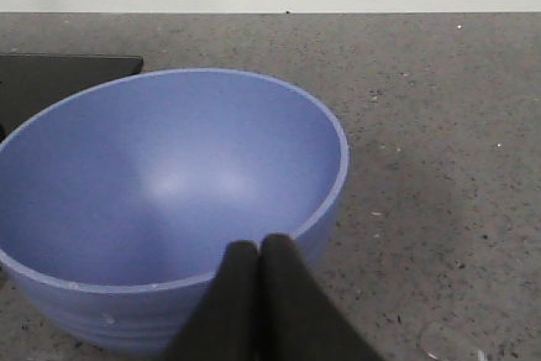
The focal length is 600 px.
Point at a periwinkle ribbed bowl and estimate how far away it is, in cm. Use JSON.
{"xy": [113, 202], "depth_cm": 30.7}
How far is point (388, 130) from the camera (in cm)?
37.8
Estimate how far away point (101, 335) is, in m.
0.210
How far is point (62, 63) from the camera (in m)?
0.473
